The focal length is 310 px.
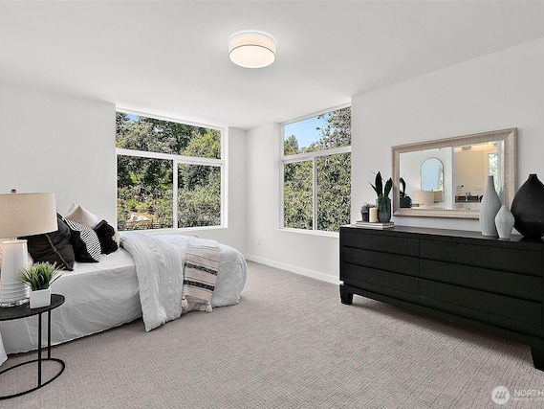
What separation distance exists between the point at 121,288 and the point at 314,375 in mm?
1764

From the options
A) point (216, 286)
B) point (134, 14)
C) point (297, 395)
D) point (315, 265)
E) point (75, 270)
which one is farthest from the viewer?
point (315, 265)

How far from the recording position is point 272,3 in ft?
6.72

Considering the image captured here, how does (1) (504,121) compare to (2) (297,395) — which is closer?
(2) (297,395)

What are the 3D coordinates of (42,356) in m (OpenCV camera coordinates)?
(-1.65, 1.10, 2.26)

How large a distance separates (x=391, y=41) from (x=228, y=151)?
352 cm

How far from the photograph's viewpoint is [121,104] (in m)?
4.27

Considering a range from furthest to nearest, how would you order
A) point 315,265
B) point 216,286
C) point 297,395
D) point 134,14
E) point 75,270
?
point 315,265
point 216,286
point 75,270
point 134,14
point 297,395

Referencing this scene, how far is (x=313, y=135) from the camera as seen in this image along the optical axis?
4.75 metres

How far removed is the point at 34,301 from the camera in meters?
1.92

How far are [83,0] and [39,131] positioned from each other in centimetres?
234

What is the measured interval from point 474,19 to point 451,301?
212 centimetres

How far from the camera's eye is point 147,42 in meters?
2.56

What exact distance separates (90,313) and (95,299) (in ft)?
0.39

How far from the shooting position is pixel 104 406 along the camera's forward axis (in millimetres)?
1723

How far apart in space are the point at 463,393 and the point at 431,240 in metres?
1.16

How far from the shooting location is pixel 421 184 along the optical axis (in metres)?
3.25

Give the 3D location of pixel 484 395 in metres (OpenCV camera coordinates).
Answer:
(1.24, 1.11, 1.82)

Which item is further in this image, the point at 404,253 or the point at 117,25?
the point at 404,253

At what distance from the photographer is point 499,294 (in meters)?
2.27

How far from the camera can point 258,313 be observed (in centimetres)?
309

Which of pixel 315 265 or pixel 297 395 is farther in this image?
pixel 315 265

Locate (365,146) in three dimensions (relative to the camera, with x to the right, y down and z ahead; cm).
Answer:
(113, -70, 376)
